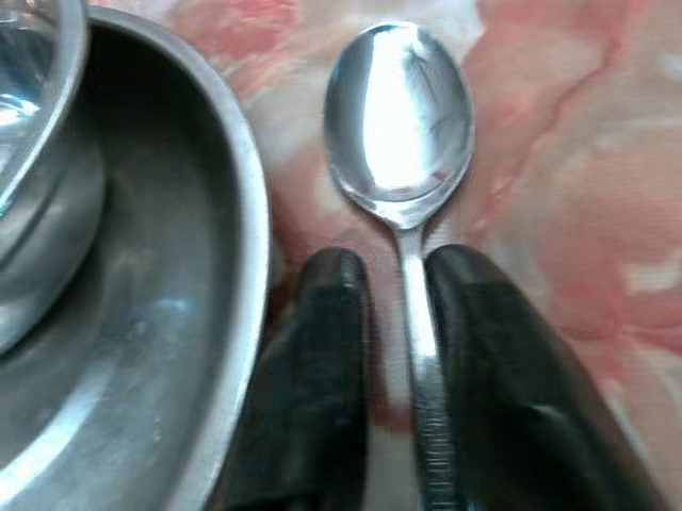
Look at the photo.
Input: Quick one: depth of the spoon at 401,116?
(A) 3.8 cm (B) 12.2 cm (C) 2.2 cm (D) 6.8 cm
Output: (B) 12.2 cm
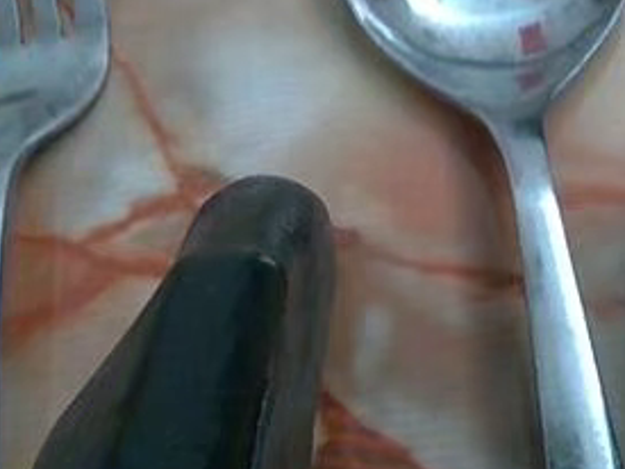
Input: Quick one: depth of the fork at 5,3?
(A) 13.9 cm (B) 27.3 cm
Output: (A) 13.9 cm
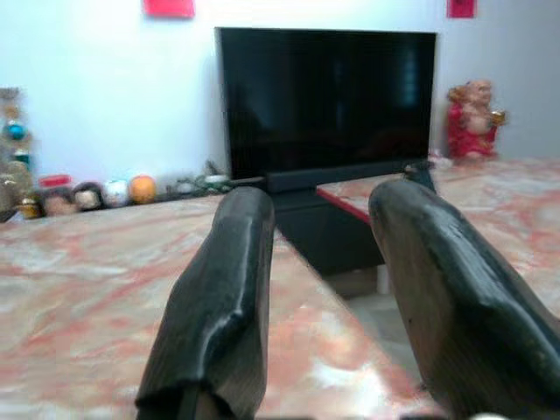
Input: Quick one: depth of the spot at 62,208?
(A) 41.8 cm (B) 241.2 cm (C) 74.9 cm (D) 134.4 cm
Output: (D) 134.4 cm
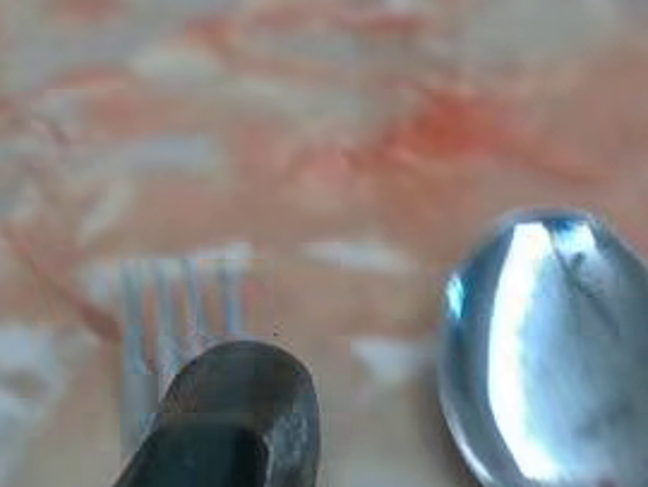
Input: Quick one: depth of the fork tines at 178,303?
(A) 6.0 cm (B) 20.4 cm (C) 11.0 cm
Output: (B) 20.4 cm
